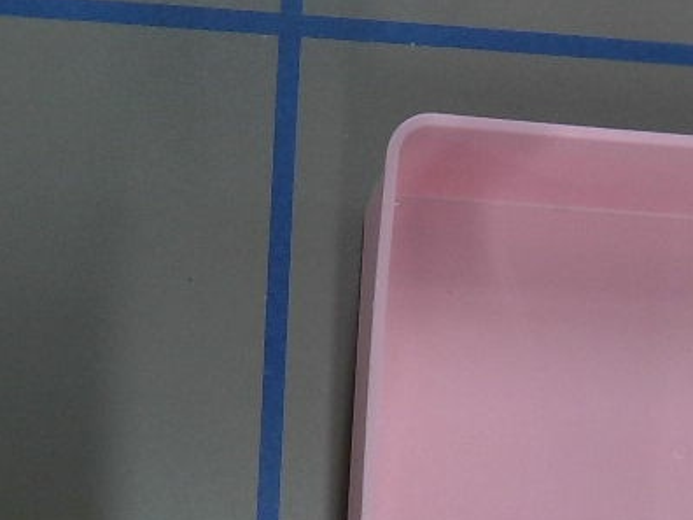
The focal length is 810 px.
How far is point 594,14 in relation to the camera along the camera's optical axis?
397mm

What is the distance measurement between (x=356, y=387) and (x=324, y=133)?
117 millimetres

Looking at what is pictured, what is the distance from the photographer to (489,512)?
37.1 centimetres

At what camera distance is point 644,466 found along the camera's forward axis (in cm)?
38.3

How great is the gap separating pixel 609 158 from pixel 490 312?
0.328 feet

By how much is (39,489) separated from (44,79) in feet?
0.597

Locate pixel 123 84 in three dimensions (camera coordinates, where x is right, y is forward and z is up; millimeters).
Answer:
(-100, 365, 78)

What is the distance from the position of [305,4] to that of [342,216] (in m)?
0.098

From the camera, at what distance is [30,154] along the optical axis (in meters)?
0.357

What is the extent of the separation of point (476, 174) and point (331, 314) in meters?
0.091

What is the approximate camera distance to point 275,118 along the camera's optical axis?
373mm

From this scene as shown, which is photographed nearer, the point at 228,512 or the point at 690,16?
the point at 228,512

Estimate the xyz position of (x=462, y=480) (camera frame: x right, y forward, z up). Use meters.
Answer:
(0.054, 0.370, -0.102)

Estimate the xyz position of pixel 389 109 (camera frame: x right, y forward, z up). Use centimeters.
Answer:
(2.0, 38.1, 6.9)

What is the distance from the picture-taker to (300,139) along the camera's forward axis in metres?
0.374

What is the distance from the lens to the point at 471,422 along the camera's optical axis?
0.373m

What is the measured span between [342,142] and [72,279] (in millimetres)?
137

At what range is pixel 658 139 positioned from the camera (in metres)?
0.286

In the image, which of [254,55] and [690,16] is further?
[690,16]

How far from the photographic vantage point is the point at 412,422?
0.369 metres
